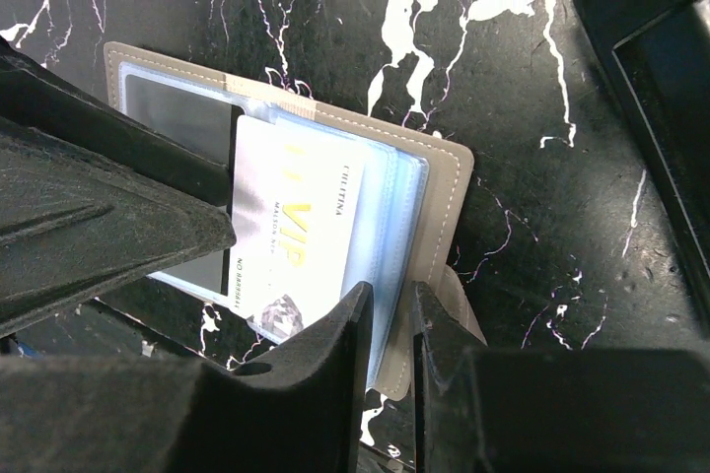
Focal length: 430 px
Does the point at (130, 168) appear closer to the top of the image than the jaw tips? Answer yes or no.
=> yes
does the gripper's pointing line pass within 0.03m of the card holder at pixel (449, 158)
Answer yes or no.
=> no
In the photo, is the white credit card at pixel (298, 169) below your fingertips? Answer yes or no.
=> no
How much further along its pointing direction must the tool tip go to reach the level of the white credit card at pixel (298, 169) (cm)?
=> around 3.4cm
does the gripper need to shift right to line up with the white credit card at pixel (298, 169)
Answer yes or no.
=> no
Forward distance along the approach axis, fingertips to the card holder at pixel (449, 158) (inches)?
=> around 1.1in
